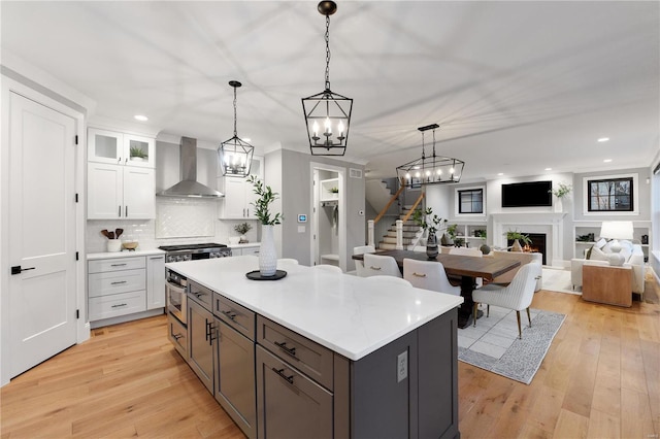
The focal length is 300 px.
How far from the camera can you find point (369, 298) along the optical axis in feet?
5.66

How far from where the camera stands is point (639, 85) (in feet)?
9.21

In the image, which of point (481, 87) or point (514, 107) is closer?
point (481, 87)

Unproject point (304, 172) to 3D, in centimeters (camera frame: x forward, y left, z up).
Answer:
(522, 45, 83)

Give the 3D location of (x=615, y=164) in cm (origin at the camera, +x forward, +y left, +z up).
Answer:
(700, -675, 131)

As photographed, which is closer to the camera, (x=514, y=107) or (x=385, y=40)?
(x=385, y=40)

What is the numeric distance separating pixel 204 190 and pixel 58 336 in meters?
2.39

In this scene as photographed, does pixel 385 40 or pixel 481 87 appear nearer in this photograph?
pixel 385 40

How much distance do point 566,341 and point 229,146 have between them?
5.07 metres

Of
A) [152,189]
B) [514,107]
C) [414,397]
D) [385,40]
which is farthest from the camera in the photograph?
[152,189]

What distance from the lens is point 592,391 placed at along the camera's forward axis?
226 centimetres

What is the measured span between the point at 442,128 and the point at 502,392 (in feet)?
10.7

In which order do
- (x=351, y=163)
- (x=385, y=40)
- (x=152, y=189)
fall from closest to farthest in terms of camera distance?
(x=385, y=40), (x=152, y=189), (x=351, y=163)

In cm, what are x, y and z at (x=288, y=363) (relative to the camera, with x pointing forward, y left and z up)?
(137, 19, -67)

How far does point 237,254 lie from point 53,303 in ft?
7.39

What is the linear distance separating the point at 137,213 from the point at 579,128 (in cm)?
630

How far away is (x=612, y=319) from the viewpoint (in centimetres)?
383

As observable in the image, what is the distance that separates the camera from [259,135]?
4.54 m

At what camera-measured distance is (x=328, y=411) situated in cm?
116

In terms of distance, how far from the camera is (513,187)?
880cm

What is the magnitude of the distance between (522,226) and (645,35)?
7647 millimetres

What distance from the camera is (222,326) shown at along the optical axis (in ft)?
6.26

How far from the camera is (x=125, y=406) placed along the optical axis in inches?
83.9
